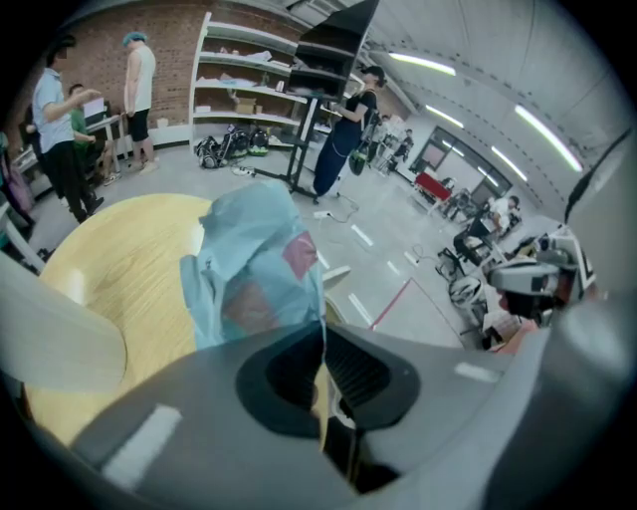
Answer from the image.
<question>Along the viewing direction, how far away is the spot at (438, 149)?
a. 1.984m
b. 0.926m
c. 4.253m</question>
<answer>c</answer>
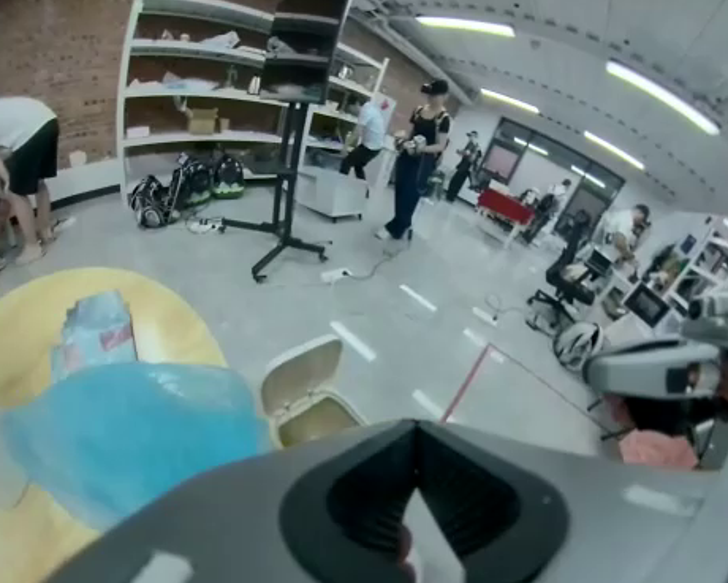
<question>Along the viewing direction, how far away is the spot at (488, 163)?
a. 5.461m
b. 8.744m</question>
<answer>a</answer>
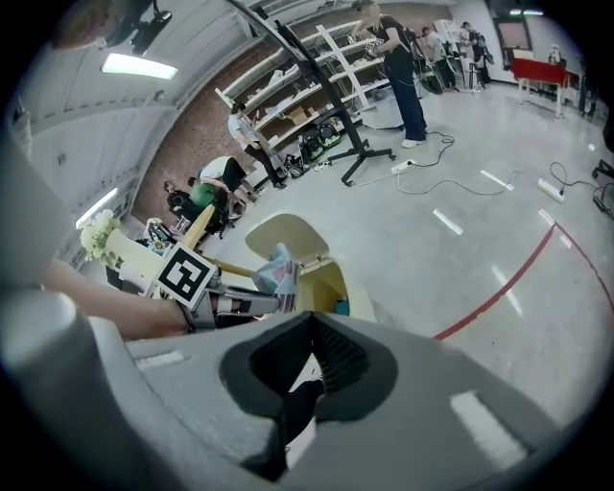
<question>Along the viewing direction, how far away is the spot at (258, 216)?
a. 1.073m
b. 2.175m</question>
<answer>b</answer>
